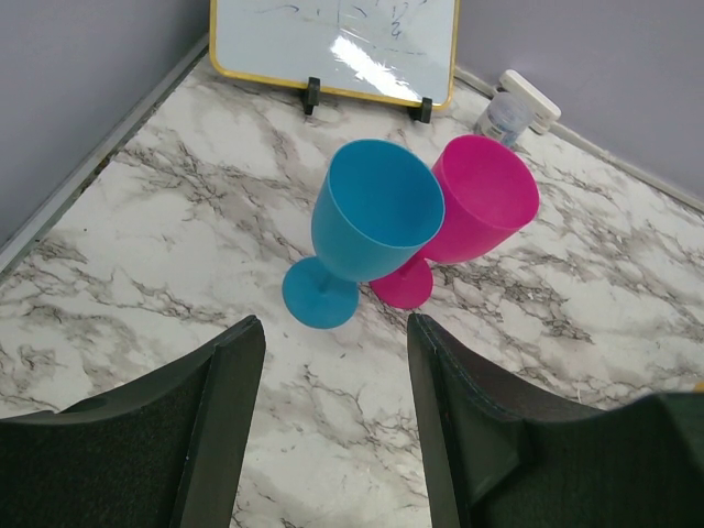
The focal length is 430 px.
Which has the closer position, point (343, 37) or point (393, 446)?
point (393, 446)

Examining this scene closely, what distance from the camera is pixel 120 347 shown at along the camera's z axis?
13.30 inches

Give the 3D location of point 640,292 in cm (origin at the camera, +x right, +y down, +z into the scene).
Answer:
(37.2, 2.9, 55.8)

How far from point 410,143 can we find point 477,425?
0.511 meters

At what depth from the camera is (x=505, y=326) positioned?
46.5 cm

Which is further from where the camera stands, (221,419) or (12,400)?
(12,400)

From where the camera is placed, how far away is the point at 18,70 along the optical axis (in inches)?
12.40

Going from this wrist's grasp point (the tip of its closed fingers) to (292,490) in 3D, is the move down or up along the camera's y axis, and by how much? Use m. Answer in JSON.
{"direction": "down", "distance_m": 0.152}

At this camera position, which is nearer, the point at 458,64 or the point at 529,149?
the point at 529,149

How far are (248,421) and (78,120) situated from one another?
0.405 metres

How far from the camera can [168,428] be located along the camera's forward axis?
0.237 feet

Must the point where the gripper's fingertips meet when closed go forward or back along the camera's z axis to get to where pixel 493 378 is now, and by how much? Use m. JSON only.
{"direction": "back", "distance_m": 0.062}

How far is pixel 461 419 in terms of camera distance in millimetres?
80

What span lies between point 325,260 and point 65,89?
0.282 m

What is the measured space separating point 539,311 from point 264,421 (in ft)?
1.067

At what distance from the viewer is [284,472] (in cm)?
33.5

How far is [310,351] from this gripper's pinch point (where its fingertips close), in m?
0.244

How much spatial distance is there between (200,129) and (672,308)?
2.053 ft

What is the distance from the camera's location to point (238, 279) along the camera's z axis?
1.290 feet

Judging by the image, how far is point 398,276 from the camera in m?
0.444

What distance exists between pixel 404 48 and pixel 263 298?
13.97 inches

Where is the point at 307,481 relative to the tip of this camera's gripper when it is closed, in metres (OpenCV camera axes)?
(-0.031, 0.148, 0.188)

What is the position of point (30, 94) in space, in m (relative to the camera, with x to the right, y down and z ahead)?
(-0.256, -0.138, 0.334)

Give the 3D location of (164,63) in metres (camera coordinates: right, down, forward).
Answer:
(-0.225, -0.243, 0.502)

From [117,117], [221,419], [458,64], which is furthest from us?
[458,64]

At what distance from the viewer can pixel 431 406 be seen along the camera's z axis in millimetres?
107

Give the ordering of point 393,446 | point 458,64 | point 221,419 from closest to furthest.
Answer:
point 221,419
point 393,446
point 458,64
